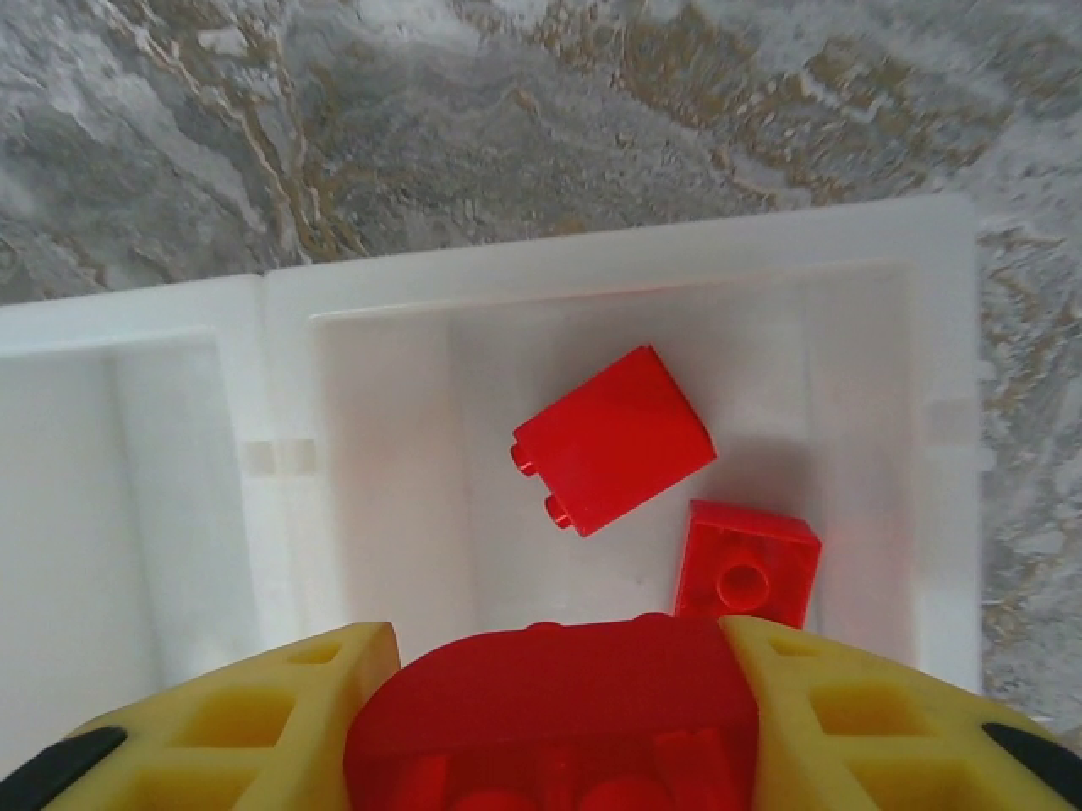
Estimate the distance between the camera and the red lego located at (614, 443). Round it. Answer: around 16 cm
I'd like to know the width of the red lego located at (614, 443). Round it. Answer: around 4 cm
